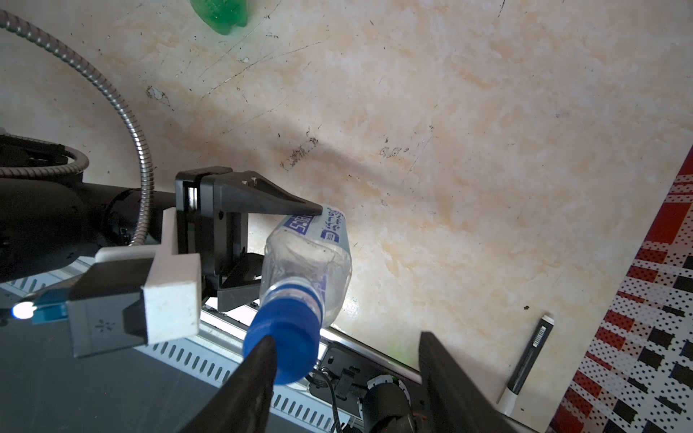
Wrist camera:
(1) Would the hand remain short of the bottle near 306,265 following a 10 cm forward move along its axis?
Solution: No
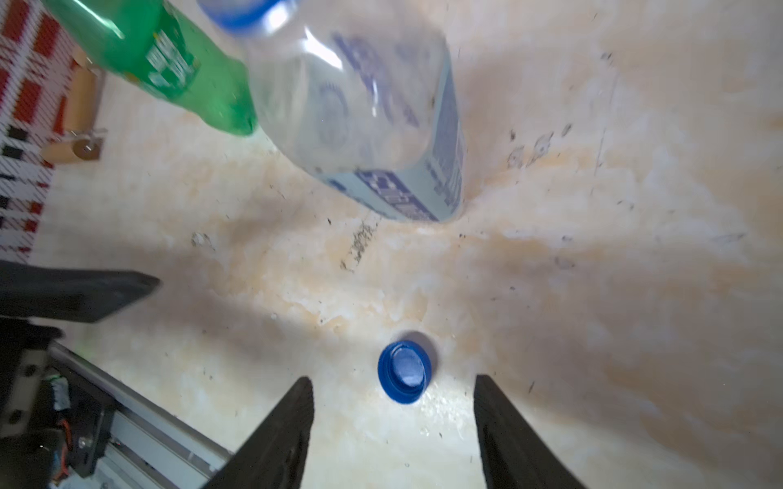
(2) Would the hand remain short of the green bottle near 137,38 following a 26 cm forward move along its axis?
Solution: No
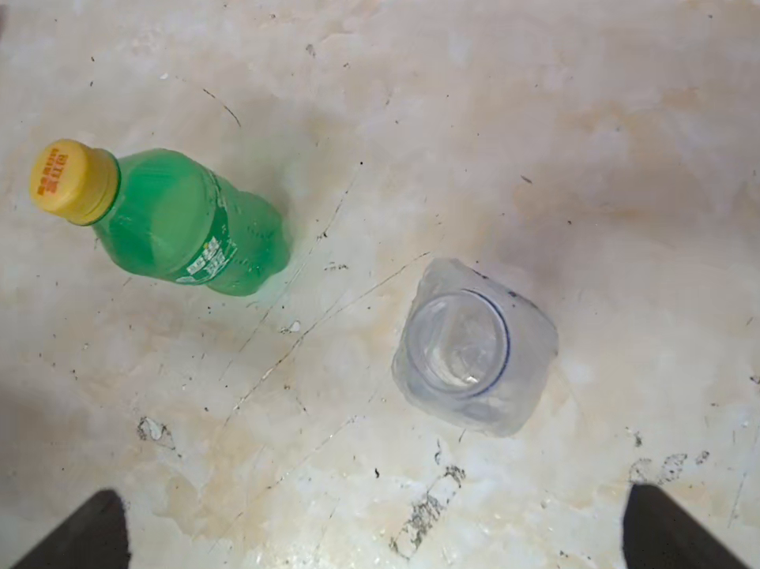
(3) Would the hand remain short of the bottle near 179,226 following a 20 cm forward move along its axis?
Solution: No
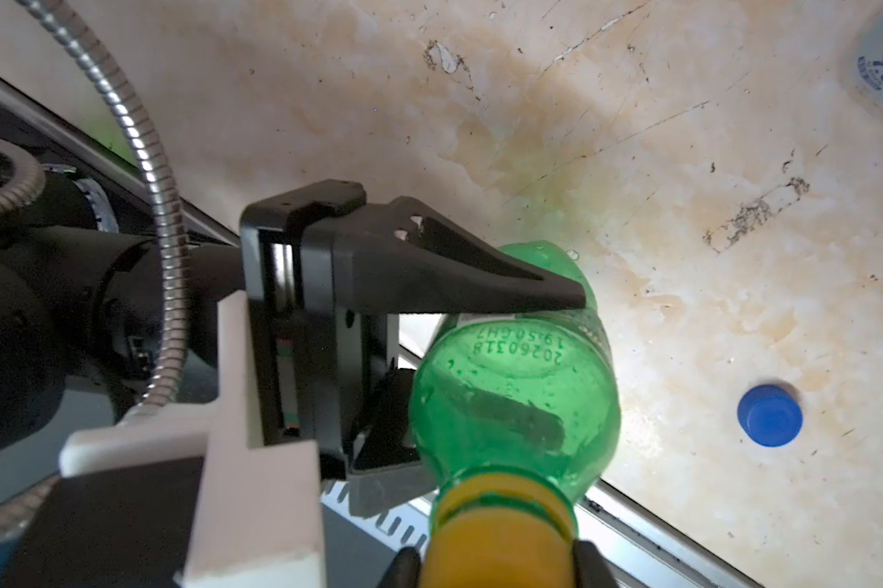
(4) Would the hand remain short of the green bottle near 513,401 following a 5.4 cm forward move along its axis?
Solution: No
